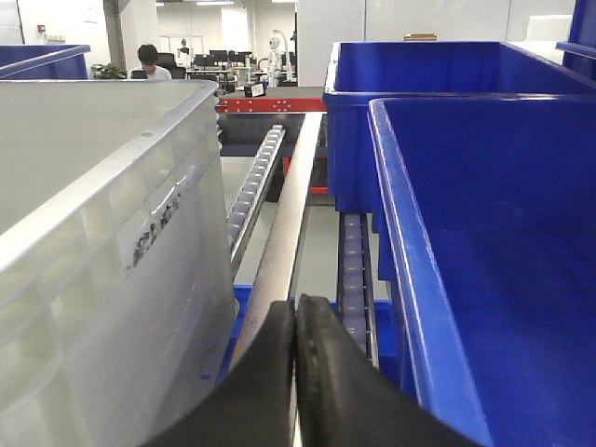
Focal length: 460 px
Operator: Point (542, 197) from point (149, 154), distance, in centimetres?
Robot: Straight line: 49.1 cm.
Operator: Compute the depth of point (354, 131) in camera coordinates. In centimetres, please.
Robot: It's 58.4 cm away.
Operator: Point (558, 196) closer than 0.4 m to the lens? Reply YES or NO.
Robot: NO.
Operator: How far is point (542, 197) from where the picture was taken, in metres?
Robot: Maybe 0.564 m.
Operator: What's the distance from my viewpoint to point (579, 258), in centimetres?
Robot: The depth is 53.2 cm.
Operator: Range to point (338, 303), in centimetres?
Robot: Approximately 48.5 cm.
